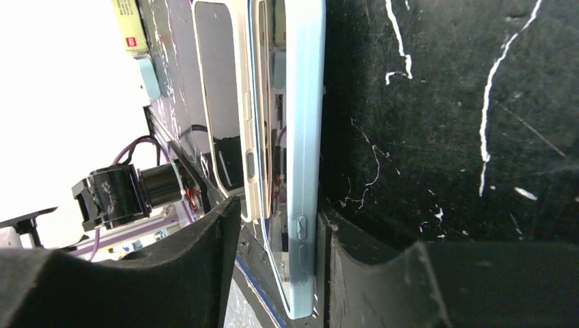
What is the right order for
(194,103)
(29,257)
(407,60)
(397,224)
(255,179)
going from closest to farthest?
1. (29,257)
2. (407,60)
3. (397,224)
4. (255,179)
5. (194,103)

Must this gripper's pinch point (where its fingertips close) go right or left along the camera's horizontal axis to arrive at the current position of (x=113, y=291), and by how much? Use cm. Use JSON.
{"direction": "left", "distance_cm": 2.0}

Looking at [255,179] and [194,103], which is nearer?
[255,179]

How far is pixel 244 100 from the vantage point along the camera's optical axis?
0.171 metres

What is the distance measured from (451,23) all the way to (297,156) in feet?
0.189

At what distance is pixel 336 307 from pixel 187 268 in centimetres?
3.9

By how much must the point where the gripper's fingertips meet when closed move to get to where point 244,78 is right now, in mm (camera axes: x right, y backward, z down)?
(-17, -15, -67)

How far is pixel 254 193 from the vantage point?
202mm

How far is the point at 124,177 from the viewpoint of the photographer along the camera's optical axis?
0.405 metres

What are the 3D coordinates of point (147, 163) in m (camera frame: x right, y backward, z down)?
(-0.360, -0.743, -0.009)

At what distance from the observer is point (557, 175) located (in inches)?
2.54

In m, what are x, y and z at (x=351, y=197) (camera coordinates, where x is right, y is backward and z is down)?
(0.027, -0.129, 0.013)

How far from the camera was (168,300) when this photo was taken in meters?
0.061

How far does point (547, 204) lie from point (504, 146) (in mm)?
16

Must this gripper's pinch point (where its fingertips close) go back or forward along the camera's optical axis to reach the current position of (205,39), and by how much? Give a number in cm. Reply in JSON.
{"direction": "forward", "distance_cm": 4.9}

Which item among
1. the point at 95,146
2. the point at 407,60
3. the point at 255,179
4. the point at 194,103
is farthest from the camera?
the point at 95,146

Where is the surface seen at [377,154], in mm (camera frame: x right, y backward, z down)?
(32, -109, -5)

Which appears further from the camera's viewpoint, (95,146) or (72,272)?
(95,146)

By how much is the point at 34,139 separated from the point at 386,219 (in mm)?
747

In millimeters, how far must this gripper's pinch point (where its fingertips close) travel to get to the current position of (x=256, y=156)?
46

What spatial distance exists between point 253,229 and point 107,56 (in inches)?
22.73

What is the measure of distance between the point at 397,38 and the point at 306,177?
0.174 ft

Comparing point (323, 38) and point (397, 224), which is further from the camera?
point (397, 224)

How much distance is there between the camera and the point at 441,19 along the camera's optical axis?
76mm

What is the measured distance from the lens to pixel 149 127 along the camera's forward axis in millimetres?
717

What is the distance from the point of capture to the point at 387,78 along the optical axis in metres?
0.096

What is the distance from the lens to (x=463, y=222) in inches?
3.42
